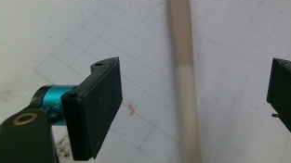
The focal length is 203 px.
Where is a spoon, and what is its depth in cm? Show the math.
Pixel: (184, 65)
Edge pixels: (174, 74), (194, 73)
Apparent span = sqrt((194 - 174)**2 + (74 - 73)**2) = 20 px
Real span ~ 1.7 cm
Distance = focal length * real span / apparent span = 203 * 1.7 / 20 = 17.3 cm
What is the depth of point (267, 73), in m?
0.187
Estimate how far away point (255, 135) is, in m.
0.160
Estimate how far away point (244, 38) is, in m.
0.205
